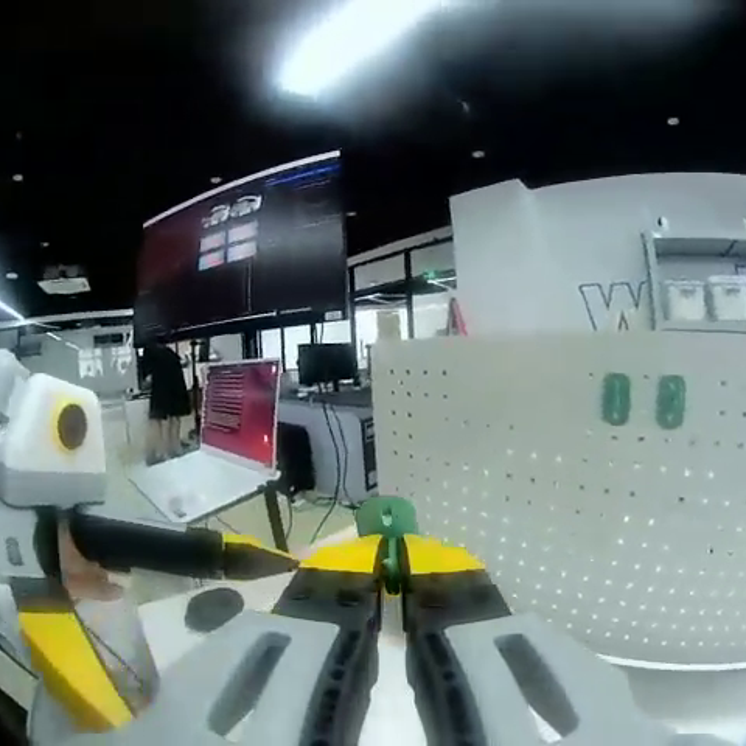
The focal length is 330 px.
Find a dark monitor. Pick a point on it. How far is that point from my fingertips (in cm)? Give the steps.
Where the fingertips would meet: at (415, 516), depth ≈ 12.8 cm
Dark monitor: at (324, 364), depth ≈ 303.6 cm
Forward = object depth - fingertip depth = 303.6 - 12.8 = 290.8 cm
Right of the fingertips ≈ -60.7 cm
Down from the fingertips ≈ -21.9 cm
Total distance = √(forward² + right² + down²) = √(290.8² + (-60.7)² + (-21.9)²) = 297.9 cm
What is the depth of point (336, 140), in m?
2.130
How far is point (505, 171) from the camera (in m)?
2.400
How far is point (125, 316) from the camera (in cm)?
417.6
